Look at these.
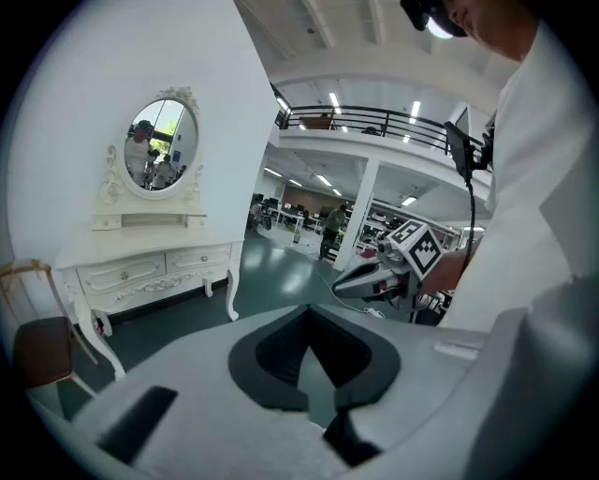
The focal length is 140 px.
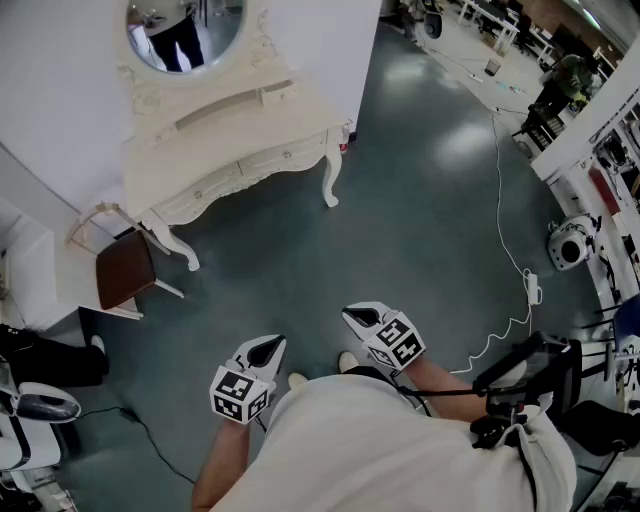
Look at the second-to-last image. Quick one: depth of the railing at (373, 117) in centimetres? 247.8 cm
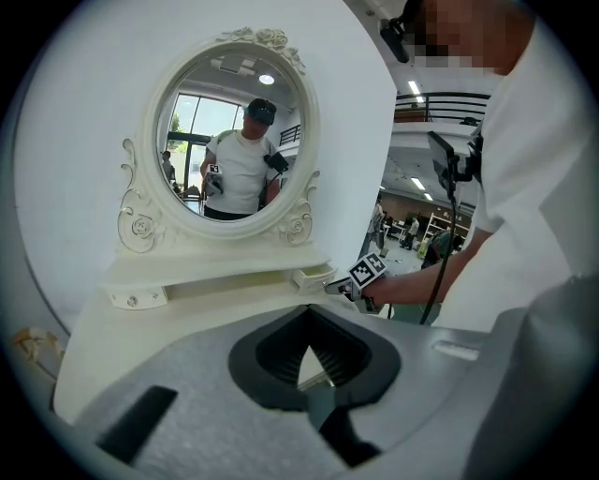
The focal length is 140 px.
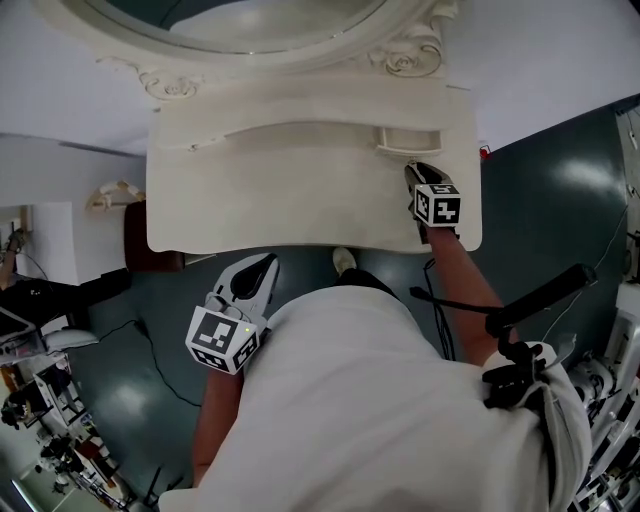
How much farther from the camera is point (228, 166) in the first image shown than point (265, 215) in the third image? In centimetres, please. 57.7 cm
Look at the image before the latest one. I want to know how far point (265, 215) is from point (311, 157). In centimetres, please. 26.4 cm
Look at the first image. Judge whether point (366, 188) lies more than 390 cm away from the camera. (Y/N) N
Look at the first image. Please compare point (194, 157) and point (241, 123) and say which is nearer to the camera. point (194, 157)
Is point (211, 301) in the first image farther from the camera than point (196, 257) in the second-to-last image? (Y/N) Y
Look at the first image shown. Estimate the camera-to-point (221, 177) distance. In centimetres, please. 101.1 cm
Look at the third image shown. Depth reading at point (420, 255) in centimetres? 452.8 cm
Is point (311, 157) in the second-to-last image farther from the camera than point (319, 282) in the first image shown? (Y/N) N
